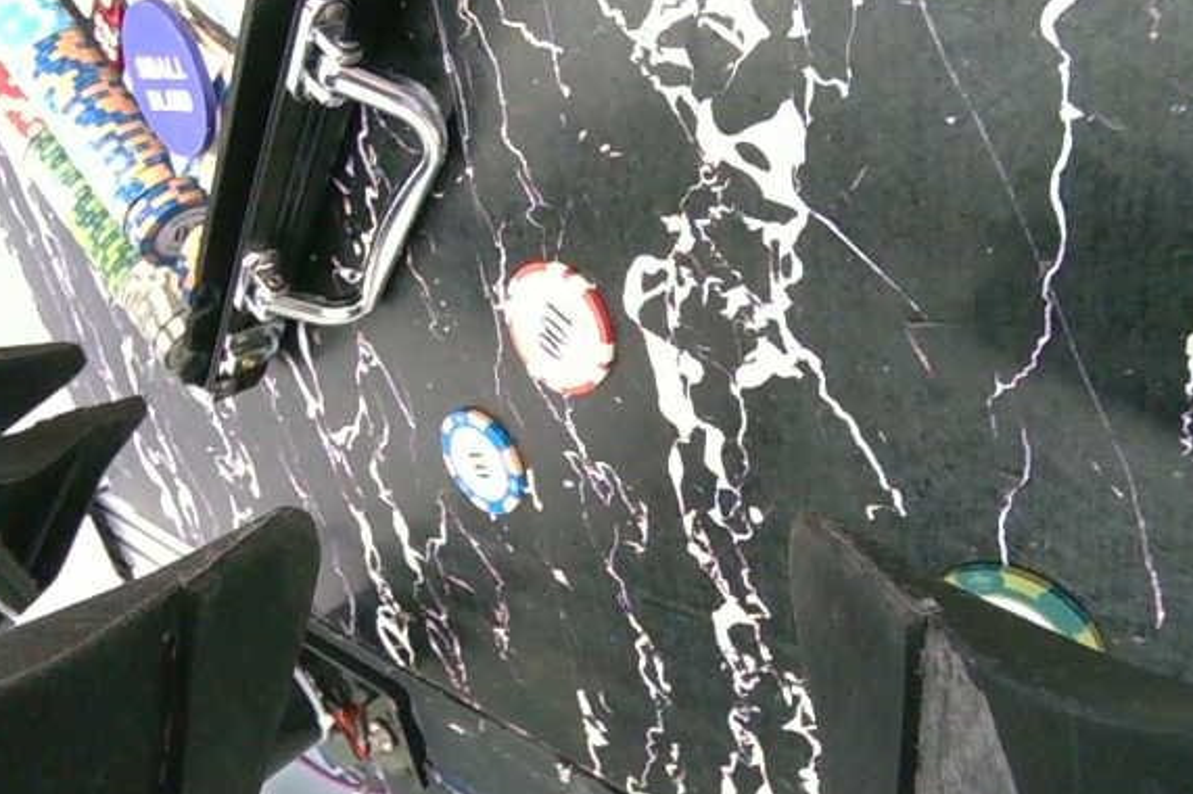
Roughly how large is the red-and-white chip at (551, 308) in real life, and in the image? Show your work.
True size ≈ 4.0 cm
Edge pixels: (529, 264), (592, 389)
Apparent size = sqrt((592 - 529)^2 + (389 - 264)^2) = 140 px
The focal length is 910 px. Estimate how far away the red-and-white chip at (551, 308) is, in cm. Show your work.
Distance = focal length * true size / apparent size = 910 * 4.0 / 140 = 26.0 cm
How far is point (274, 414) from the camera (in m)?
0.427
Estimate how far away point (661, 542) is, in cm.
27.4
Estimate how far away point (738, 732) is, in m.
0.288
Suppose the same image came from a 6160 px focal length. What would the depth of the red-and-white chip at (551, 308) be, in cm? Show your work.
Distance = focal length * true size / apparent size = 6160 * 4.0 / 140 = 176.0 cm
